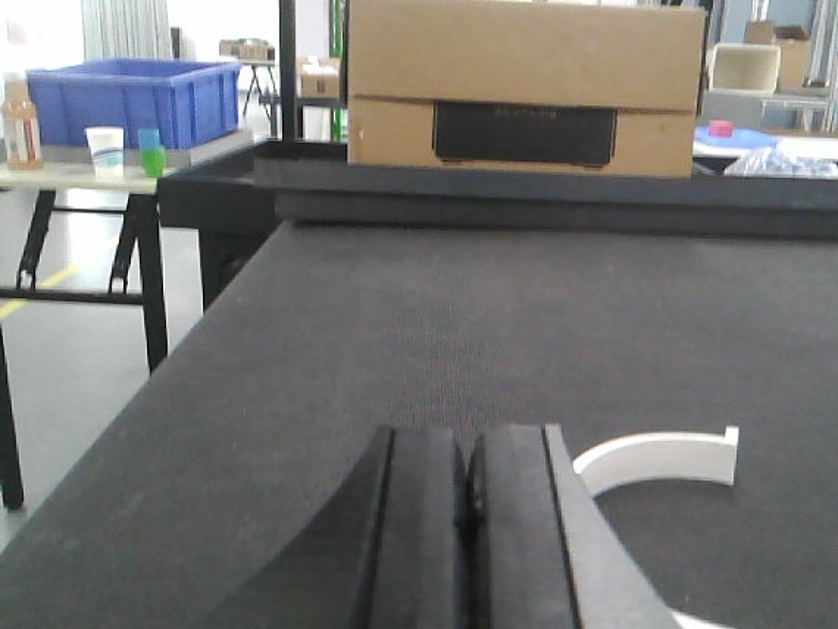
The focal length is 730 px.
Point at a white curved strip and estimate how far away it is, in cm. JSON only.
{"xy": [652, 454], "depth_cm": 42.6}
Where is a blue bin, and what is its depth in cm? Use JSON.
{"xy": [187, 100], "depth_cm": 148.3}
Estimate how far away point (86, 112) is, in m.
1.415
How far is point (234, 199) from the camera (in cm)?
129.7
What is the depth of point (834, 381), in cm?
55.9
